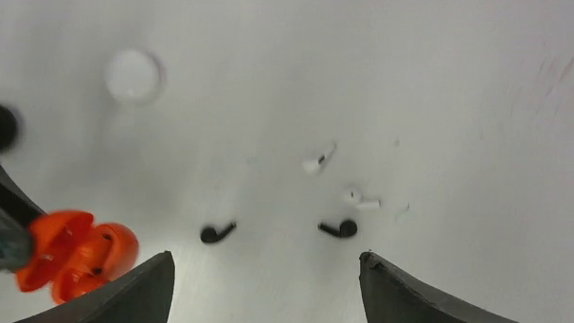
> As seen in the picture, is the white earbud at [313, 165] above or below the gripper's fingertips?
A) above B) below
A
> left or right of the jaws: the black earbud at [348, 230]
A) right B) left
A
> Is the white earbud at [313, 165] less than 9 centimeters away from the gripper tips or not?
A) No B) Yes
A
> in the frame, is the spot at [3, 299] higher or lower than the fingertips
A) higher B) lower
B
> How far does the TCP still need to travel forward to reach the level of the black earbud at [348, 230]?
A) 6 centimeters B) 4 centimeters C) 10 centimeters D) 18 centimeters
C
